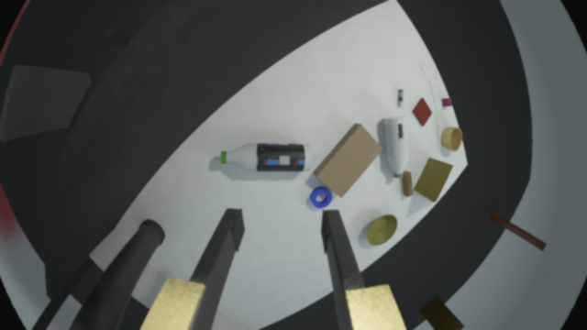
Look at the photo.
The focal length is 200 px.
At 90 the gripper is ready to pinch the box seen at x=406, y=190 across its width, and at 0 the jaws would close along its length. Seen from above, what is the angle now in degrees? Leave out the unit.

71

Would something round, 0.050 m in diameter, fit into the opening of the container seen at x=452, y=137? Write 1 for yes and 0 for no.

1

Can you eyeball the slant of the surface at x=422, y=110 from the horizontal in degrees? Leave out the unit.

1

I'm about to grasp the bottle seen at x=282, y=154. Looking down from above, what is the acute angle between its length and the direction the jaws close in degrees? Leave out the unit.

3

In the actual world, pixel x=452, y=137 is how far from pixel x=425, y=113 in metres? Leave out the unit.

0.201

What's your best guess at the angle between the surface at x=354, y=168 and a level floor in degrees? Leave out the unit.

0

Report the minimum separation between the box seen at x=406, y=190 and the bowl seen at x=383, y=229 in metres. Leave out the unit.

0.074

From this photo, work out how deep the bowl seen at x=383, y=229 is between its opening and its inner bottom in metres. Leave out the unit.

0.031

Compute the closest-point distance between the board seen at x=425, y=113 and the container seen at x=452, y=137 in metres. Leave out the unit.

0.095

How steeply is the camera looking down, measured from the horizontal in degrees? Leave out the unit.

73

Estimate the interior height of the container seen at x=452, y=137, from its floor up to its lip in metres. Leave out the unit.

0.043

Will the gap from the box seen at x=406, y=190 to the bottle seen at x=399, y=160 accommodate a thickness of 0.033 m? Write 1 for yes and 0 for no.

0

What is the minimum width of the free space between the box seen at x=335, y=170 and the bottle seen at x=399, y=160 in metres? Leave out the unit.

0.024

